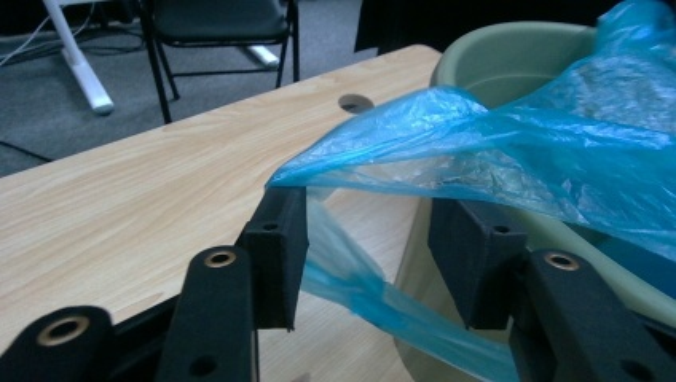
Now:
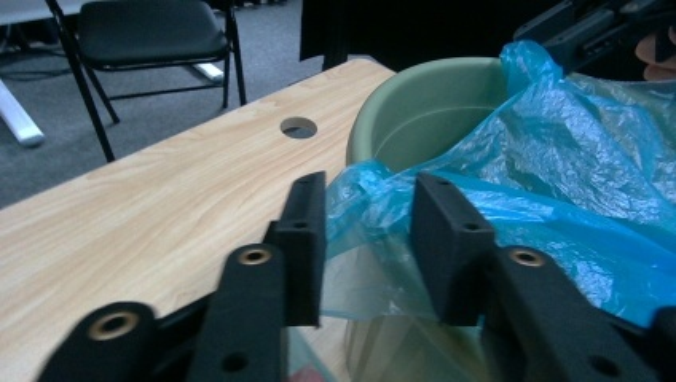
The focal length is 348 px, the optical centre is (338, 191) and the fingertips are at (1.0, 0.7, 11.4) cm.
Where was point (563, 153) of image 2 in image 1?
[645, 105]
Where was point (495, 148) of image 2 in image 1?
[573, 99]
